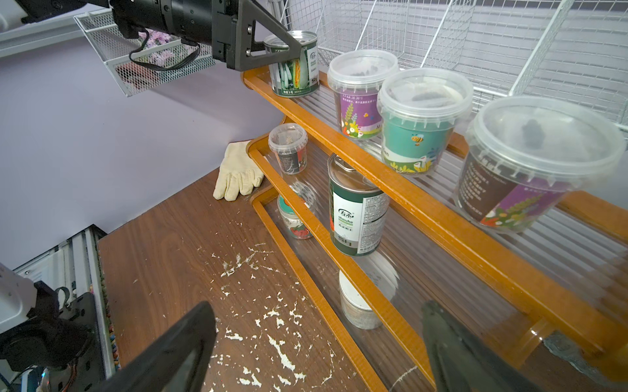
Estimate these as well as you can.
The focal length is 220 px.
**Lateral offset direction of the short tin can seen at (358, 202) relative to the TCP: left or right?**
Right

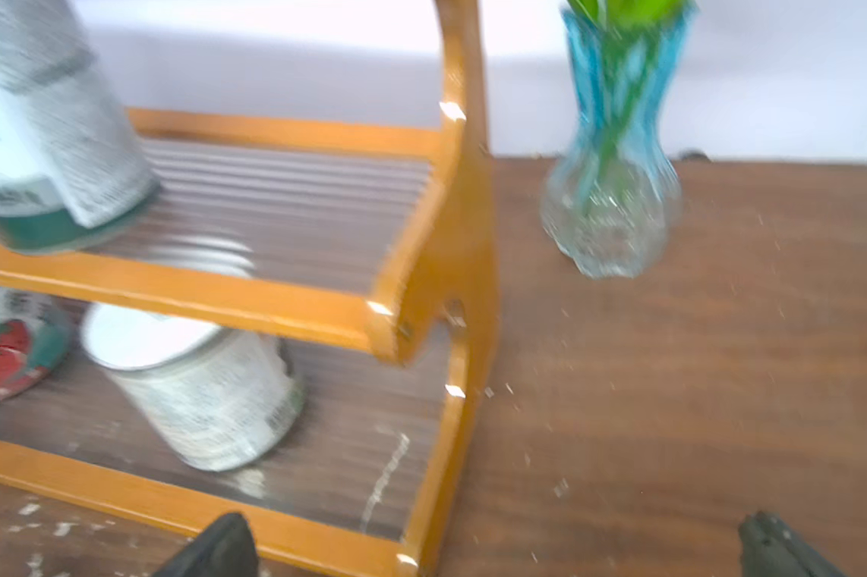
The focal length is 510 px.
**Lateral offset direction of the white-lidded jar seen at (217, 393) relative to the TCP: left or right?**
Left

